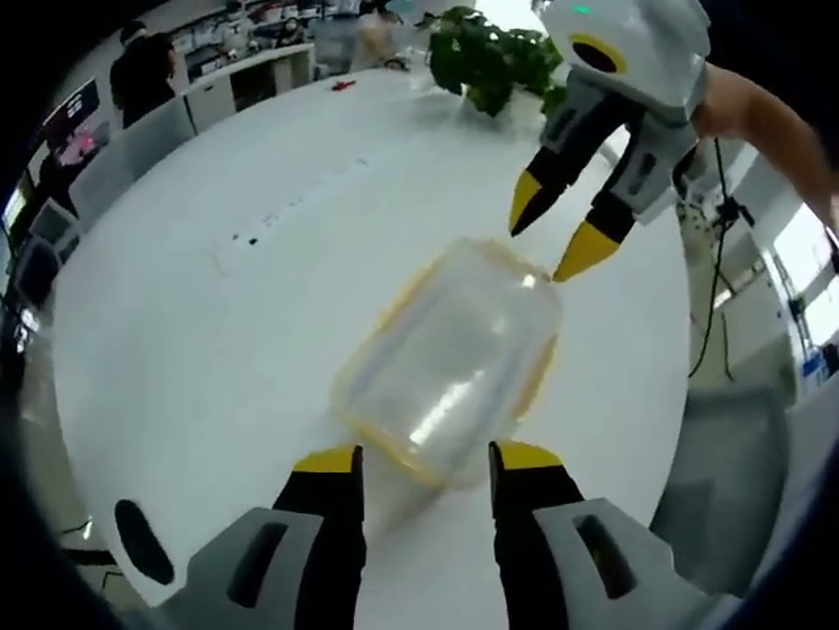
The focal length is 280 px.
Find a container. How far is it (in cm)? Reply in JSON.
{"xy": [447, 374], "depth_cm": 24.6}
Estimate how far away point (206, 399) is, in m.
0.20
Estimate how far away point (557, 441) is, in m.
0.22
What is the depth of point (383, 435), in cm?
21.5
